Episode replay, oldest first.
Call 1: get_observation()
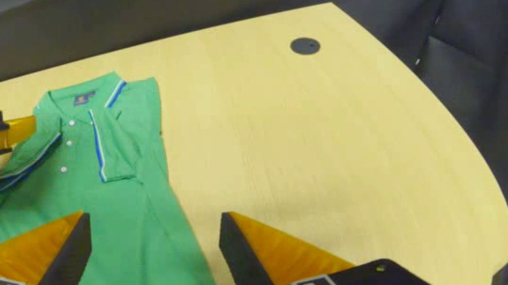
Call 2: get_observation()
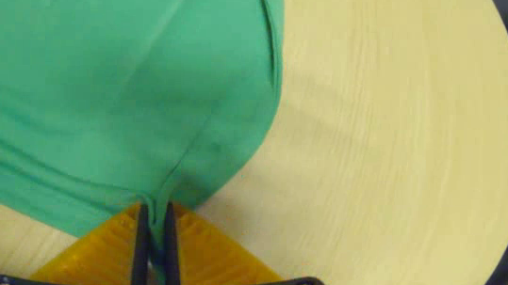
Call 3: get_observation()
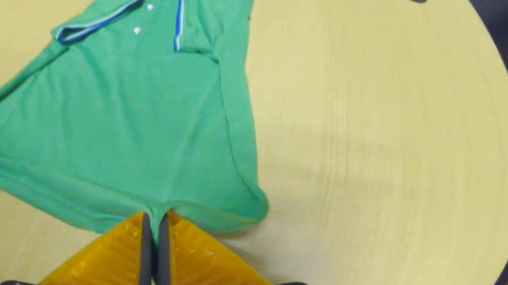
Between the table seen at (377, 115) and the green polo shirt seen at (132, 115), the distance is 258 mm.
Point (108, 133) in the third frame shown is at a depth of 277 mm.
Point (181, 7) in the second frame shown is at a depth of 183 mm.
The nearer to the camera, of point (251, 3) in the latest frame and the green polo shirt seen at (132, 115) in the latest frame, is the green polo shirt seen at (132, 115) in the latest frame.
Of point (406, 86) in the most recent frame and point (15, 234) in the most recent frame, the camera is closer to point (15, 234) in the most recent frame.
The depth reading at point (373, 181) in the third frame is 270 mm.
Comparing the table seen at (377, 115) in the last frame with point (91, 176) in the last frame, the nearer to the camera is point (91, 176) in the last frame.
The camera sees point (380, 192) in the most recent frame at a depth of 266 mm.
